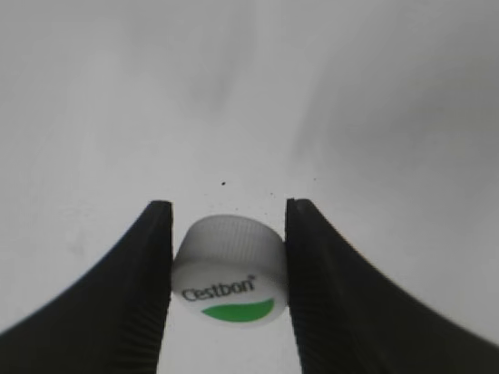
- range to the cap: 10.2 cm
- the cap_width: 2.8 cm
